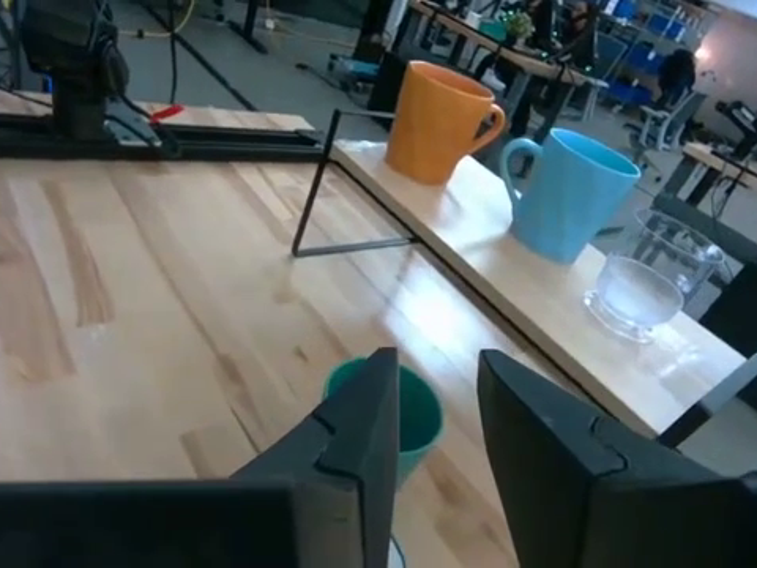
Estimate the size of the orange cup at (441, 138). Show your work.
Actual size ≈ 11.9 cm
Edge pixels: (426, 184), (462, 76)
Size in the image = √((462 - 426)² + (184 - 76)²) = 114 px
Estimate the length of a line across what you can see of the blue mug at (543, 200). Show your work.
Actual size ≈ 12.0 cm
Edge pixels: (516, 237), (590, 139)
Size in the image = √((590 - 516)² + (237 - 139)²) = 123 px
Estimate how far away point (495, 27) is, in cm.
348.4
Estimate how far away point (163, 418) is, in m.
0.37
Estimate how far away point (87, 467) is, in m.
0.33
